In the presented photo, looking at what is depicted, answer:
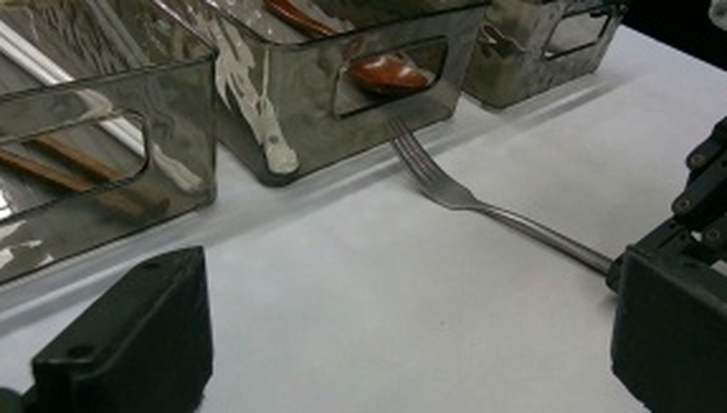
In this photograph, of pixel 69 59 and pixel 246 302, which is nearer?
pixel 246 302

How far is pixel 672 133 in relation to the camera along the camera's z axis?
1.315 ft

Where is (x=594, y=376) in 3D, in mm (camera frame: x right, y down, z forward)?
(95, 70, 221)

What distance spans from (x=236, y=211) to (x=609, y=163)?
0.24 meters

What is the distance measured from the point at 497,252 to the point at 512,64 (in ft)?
0.49

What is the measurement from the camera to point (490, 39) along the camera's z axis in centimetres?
35.8

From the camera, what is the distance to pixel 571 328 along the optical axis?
24.0cm

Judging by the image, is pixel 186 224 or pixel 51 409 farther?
pixel 186 224

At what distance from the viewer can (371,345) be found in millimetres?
216

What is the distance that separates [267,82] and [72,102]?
0.266 ft

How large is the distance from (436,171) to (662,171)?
0.524 feet

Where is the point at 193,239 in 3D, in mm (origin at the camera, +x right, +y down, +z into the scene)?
(-76, 15, 246)

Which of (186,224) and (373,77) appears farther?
(373,77)

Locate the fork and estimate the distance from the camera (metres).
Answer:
(467, 198), 0.299 metres

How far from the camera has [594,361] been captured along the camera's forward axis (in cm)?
22.7

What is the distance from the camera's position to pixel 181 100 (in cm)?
21.7

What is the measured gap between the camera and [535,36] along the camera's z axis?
35.3 cm

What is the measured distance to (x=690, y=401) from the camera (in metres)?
0.08
